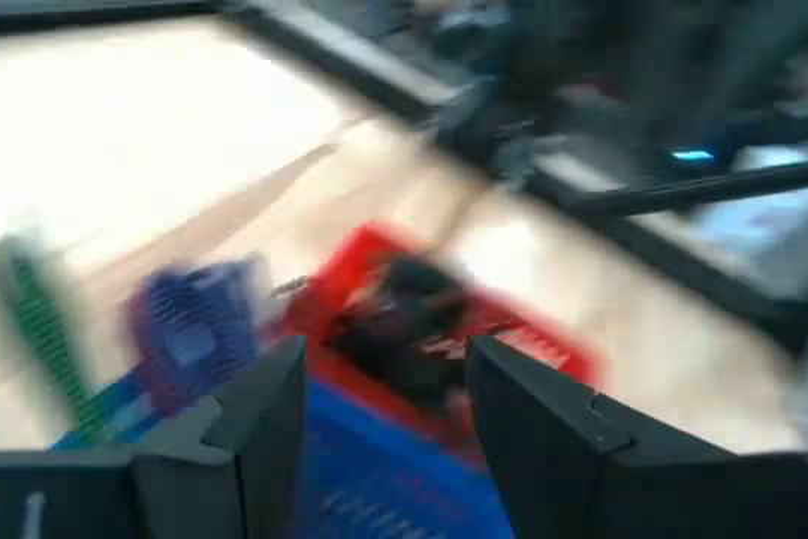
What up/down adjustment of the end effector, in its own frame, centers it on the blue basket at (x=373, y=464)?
Down by 3.0 in.
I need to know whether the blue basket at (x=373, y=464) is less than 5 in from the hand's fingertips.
Yes.
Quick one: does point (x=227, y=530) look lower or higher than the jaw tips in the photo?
Lower.
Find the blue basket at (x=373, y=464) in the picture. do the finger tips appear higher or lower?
Higher.
